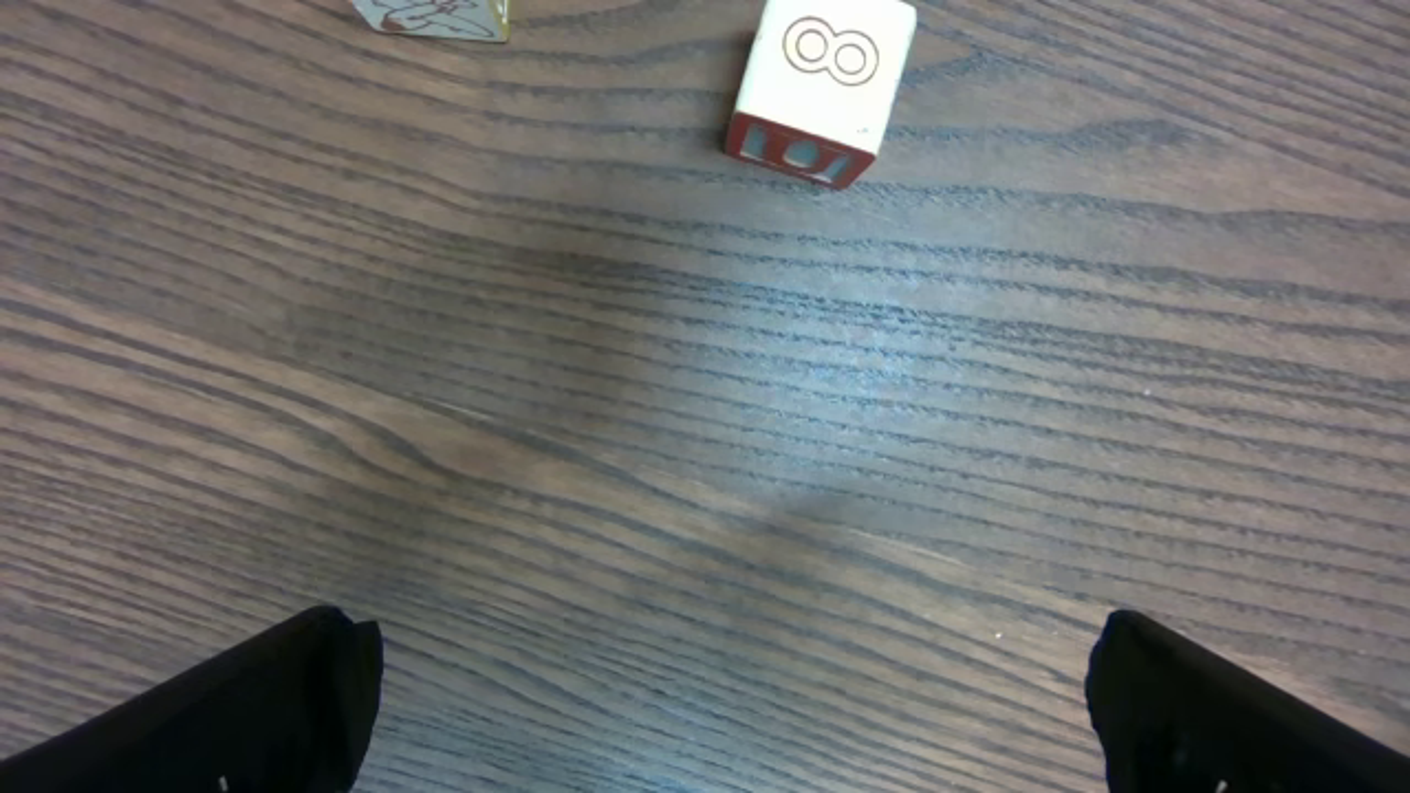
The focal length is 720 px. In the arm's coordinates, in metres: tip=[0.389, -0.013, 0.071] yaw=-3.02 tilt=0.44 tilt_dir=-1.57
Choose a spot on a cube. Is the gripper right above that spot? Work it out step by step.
Cube: at (829, 53)
Going straight down, the gripper lands at: (683, 534)
Gap right in the picture ≈ 0.028 m
Gap up in the picture ≈ 0.101 m
Picture right, in the arm's axes = (cos(yaw), sin(yaw)) = (cos(-3.02), sin(-3.02)) = (-0.993, -0.121)
Picture up, in the arm's axes = (-sin(yaw), cos(yaw)) = (0.121, -0.993)
Move = gap right × picture right + gap up × picture up = 0.028 × (-0.993, -0.121) + 0.101 × (0.121, -0.993) = (-0.016, -0.104) m
New position = tip + move = (0.389, -0.013) + (-0.016, -0.104) = (0.373, -0.117) m
Distance to move = √((-0.016)² + (-0.104)²) = 0.105 m
Lined up (within 0.02 m)? 0.105 ≥ 0.02, so no
